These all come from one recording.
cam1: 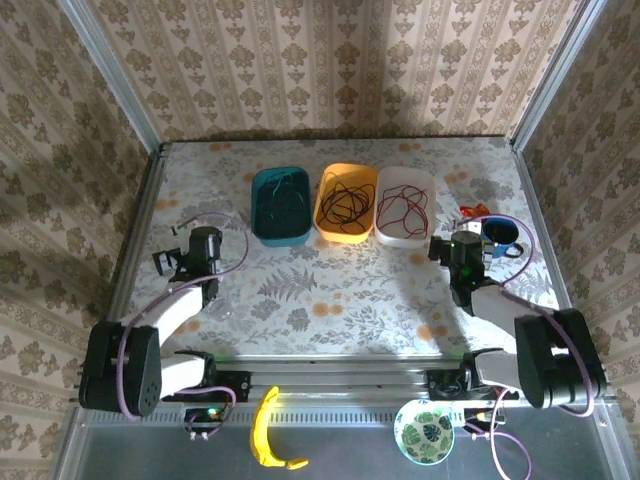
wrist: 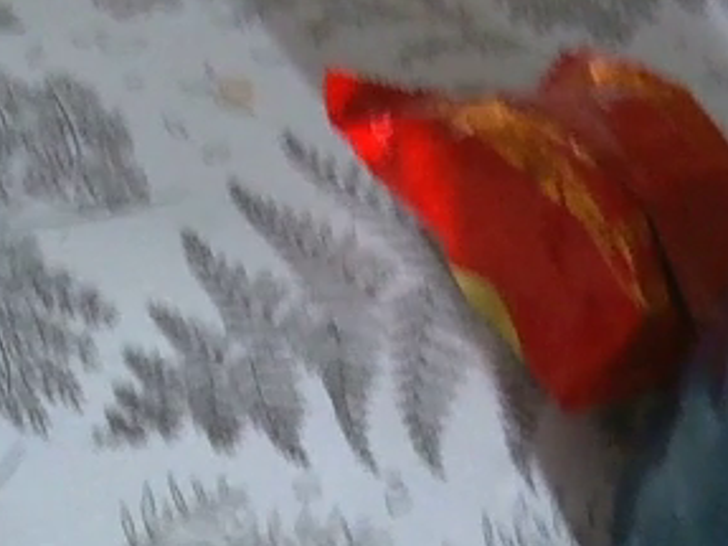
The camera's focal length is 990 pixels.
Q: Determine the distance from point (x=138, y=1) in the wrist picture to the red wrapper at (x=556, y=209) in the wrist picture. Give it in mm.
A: 132
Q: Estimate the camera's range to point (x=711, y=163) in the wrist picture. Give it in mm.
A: 206
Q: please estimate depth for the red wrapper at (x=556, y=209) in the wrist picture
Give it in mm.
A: 192
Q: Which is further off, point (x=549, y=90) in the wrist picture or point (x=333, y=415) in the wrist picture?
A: point (x=549, y=90) in the wrist picture
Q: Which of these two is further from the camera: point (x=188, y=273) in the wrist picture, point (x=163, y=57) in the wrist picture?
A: point (x=163, y=57) in the wrist picture
